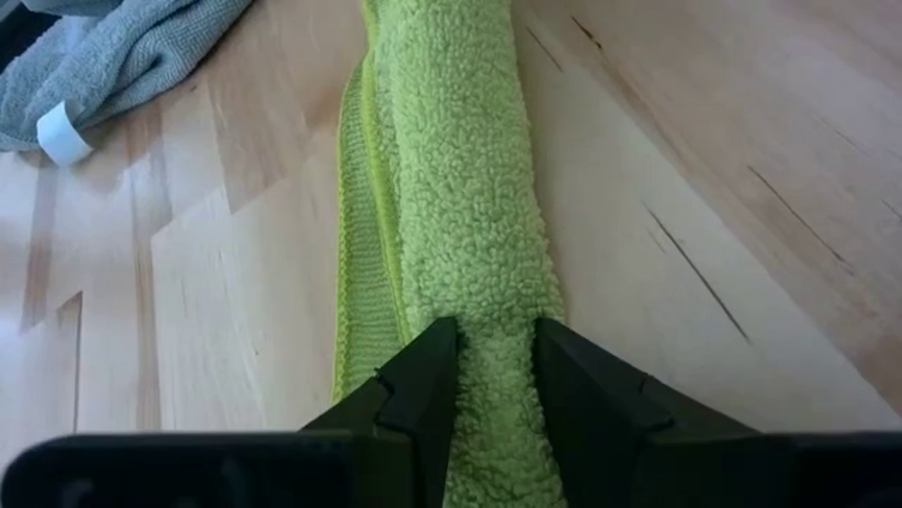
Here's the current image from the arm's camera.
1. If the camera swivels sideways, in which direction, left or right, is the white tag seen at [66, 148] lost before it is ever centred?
right
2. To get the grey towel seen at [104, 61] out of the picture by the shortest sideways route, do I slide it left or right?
left
